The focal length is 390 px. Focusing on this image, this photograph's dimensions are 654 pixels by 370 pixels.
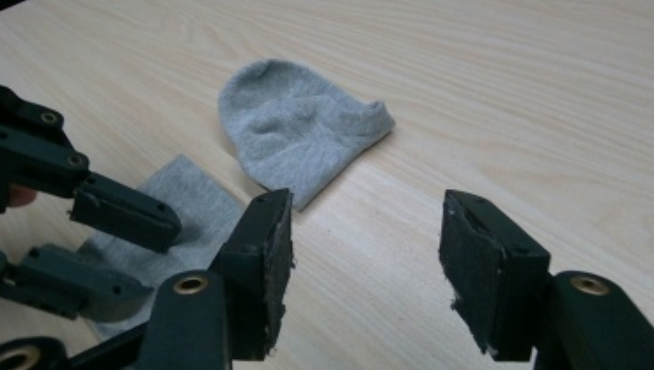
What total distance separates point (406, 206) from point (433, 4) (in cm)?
20.9

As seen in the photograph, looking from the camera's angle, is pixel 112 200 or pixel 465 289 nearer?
pixel 465 289

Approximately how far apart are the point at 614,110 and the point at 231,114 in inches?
8.86

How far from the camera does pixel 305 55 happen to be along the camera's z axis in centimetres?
29.3

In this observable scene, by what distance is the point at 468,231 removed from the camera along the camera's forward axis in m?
0.08

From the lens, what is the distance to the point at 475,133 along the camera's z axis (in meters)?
0.22

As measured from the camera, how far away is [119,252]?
0.18 m

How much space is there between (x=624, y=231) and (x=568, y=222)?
0.077ft

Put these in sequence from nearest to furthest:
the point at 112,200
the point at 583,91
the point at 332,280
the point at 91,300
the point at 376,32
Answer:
the point at 91,300, the point at 112,200, the point at 332,280, the point at 583,91, the point at 376,32

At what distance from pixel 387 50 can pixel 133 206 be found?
208mm

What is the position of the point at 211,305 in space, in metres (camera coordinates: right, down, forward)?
(-0.018, 0.019, 0.061)

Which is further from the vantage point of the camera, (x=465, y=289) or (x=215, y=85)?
(x=215, y=85)

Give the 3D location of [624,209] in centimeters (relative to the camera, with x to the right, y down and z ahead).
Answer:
(14.1, 1.2, 17.8)

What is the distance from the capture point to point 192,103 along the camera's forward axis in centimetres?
27.0

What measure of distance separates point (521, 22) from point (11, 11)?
0.49 m

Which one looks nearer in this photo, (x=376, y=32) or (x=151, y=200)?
(x=151, y=200)

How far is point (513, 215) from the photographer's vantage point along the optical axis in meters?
0.18

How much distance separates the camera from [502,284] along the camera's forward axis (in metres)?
0.07

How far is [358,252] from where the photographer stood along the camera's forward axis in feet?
0.59

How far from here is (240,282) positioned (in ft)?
0.23

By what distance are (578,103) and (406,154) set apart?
11.0 cm

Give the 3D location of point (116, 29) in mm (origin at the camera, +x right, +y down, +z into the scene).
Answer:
(-192, -142, 356)

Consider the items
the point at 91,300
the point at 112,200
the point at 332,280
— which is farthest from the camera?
the point at 332,280
